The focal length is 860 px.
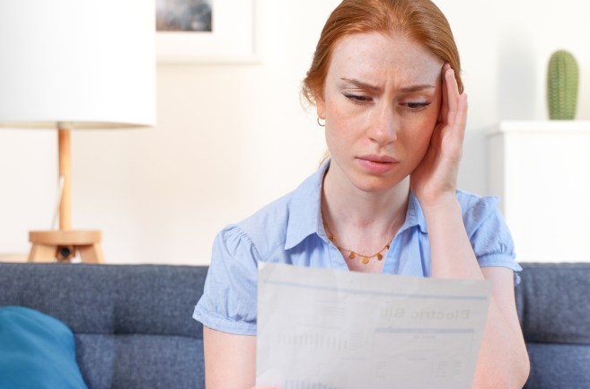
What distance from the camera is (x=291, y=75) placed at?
309 centimetres

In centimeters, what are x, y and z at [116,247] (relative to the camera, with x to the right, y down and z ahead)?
(-64, 19, 310)

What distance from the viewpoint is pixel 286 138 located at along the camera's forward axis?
310cm

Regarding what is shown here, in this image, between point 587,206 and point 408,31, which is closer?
point 408,31

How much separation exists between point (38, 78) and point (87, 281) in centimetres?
72

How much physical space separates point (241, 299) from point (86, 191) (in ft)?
6.39

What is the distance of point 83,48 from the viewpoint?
231 centimetres

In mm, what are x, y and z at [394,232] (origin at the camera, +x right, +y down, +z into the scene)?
(166, 63, 1427)

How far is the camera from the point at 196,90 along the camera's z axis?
3.09 metres

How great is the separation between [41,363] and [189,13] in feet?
5.65

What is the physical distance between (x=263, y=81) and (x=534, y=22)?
0.99 m

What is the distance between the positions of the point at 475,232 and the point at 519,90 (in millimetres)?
1867

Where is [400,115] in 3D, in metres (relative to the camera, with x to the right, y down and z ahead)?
(0.16, -0.12, 1.28)

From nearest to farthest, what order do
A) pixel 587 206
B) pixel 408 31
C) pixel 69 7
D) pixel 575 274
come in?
1. pixel 408 31
2. pixel 575 274
3. pixel 69 7
4. pixel 587 206

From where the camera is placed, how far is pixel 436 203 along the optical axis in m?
1.31

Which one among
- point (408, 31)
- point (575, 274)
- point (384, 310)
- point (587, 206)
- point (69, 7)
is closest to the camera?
point (384, 310)

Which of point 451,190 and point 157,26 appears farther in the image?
point 157,26

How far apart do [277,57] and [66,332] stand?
62.2 inches

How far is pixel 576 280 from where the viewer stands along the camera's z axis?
1862mm

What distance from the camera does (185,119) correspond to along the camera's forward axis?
122 inches

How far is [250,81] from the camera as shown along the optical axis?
3094 mm

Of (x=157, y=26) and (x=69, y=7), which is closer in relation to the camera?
(x=69, y=7)

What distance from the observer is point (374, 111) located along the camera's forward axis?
1.25 m
